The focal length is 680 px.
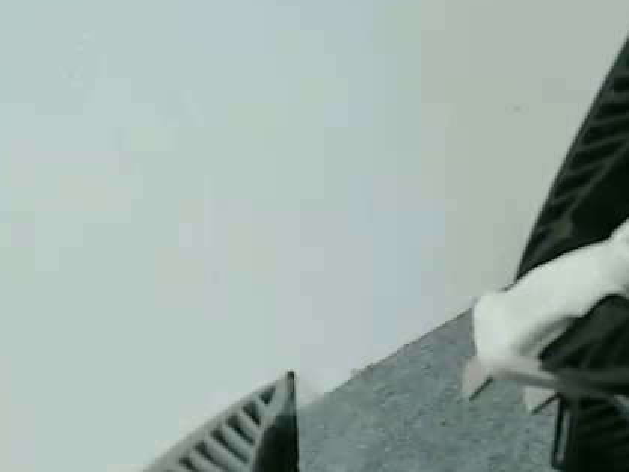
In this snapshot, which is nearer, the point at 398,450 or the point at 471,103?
the point at 398,450

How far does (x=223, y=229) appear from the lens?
499 mm

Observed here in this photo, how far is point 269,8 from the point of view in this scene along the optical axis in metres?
0.468

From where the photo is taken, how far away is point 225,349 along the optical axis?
52.4 cm

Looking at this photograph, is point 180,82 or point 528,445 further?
point 180,82

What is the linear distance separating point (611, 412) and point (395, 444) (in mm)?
321

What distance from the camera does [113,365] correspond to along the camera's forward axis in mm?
516

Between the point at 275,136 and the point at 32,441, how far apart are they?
29.0 centimetres

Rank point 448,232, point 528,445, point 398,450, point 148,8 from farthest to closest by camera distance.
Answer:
point 448,232 → point 148,8 → point 398,450 → point 528,445

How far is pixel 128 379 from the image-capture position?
0.520 m

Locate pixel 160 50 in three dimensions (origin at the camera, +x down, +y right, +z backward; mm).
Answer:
(-121, -100, -463)

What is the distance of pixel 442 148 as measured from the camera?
0.498m

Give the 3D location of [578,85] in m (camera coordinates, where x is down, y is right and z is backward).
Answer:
(-0.113, 0.198, -0.505)

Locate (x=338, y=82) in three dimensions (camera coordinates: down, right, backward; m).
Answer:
(-0.107, 0.017, -0.480)

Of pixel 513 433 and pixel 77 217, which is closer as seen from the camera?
pixel 513 433

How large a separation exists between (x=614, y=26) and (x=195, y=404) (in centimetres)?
42.8

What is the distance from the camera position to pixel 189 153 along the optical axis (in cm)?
47.9

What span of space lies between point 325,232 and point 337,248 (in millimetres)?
15

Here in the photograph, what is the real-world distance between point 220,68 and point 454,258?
223 millimetres

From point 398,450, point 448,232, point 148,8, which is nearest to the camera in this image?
point 398,450

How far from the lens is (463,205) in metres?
0.515

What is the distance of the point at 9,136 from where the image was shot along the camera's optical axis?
1.527ft

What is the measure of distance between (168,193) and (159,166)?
0.019 metres
